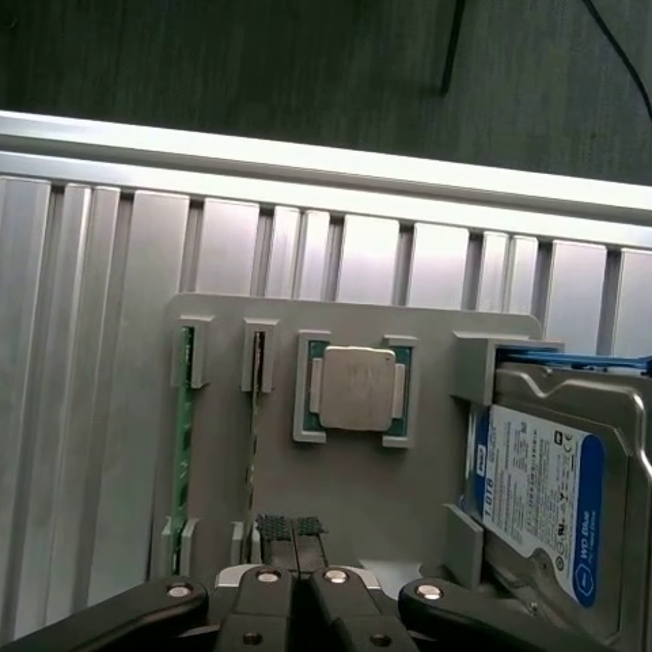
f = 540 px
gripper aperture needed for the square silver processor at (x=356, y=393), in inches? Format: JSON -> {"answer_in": 1.5}
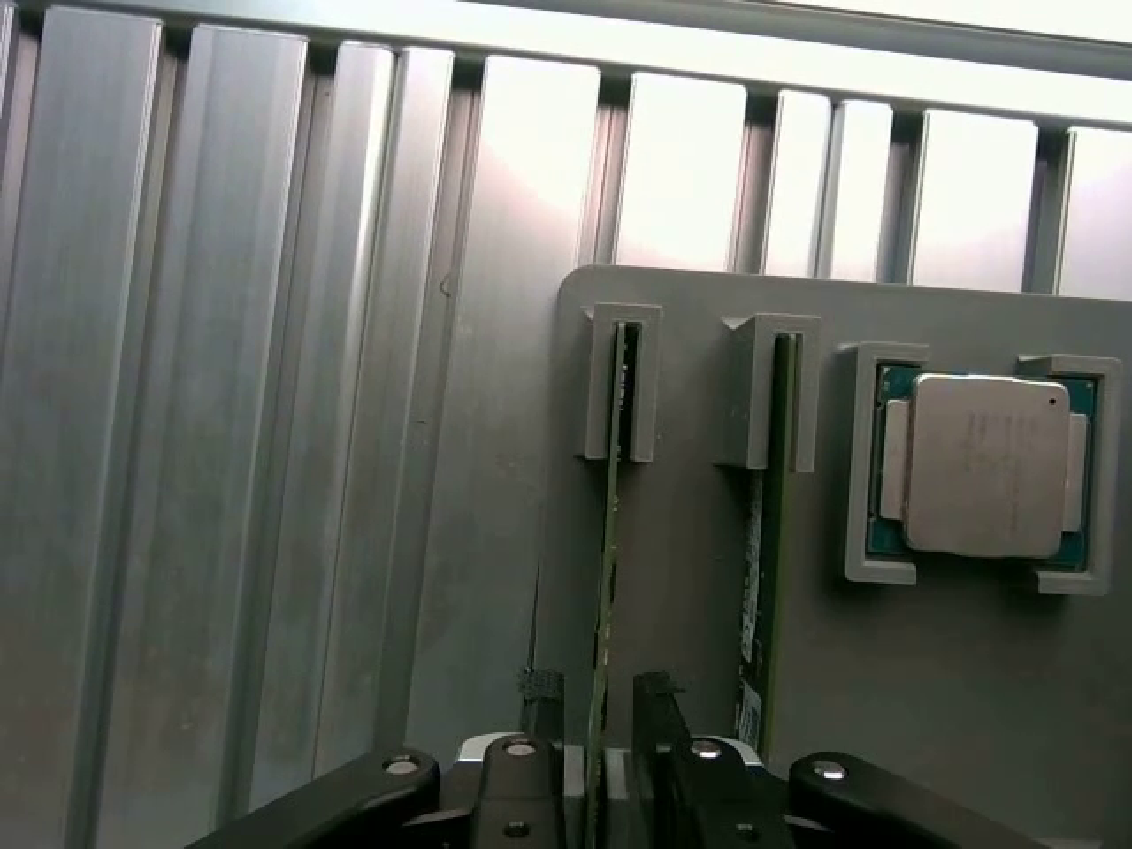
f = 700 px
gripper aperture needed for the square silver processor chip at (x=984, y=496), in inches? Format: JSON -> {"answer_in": 1.5}
